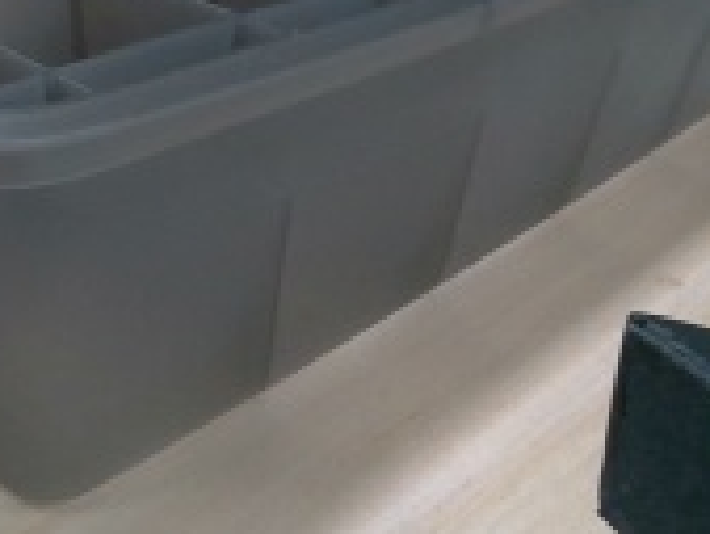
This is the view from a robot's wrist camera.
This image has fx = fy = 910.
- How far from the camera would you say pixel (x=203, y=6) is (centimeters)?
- 25.0 cm
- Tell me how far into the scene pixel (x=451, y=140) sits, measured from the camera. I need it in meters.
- 0.196 m
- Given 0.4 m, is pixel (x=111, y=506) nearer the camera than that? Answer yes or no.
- Yes
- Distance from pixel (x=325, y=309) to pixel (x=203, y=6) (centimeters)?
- 10.5 cm
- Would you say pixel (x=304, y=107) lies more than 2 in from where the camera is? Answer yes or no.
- Yes
